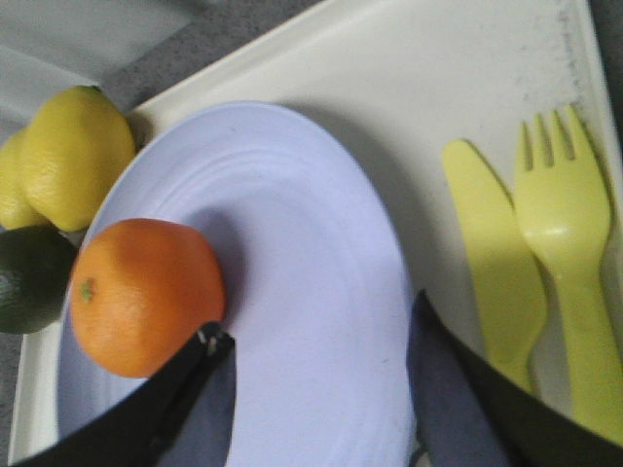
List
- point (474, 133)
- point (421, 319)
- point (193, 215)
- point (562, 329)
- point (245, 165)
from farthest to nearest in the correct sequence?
point (193, 215) → point (245, 165) → point (474, 133) → point (562, 329) → point (421, 319)

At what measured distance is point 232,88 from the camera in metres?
0.272

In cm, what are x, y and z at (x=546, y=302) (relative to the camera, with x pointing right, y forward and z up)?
(7.4, 14.9, -2.5)

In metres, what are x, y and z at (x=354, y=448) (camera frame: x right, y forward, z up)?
(0.018, 0.182, -0.085)

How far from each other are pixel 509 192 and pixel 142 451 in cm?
13.9

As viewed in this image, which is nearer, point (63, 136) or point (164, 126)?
point (63, 136)

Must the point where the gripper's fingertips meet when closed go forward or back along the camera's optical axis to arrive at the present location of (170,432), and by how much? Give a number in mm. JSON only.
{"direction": "back", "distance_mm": 43}

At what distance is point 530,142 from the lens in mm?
163

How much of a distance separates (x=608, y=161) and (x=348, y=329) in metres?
0.108

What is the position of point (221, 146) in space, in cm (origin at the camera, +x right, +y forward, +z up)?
(-4.6, 25.6, 4.1)

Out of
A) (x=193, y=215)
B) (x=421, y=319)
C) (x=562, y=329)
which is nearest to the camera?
(x=421, y=319)

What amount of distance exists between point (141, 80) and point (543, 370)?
30.8cm

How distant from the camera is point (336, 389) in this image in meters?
0.192

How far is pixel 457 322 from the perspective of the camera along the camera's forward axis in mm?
168

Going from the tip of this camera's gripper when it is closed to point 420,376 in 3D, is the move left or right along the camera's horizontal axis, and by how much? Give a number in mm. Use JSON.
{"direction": "right", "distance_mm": 21}

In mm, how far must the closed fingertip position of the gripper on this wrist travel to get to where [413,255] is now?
79

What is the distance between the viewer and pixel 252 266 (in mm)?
235

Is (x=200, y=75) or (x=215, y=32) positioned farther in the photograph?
(x=215, y=32)

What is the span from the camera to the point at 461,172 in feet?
0.575

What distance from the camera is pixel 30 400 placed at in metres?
0.334

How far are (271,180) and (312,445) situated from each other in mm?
121

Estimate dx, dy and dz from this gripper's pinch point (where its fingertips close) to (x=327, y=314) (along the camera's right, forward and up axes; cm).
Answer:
(0.5, 8.5, -0.7)

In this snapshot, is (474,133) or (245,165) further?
(245,165)

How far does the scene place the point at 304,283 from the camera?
21.3cm

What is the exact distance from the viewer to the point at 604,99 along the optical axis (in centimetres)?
14.7

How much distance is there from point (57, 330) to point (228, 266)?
0.170 metres

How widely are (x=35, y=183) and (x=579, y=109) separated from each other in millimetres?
275
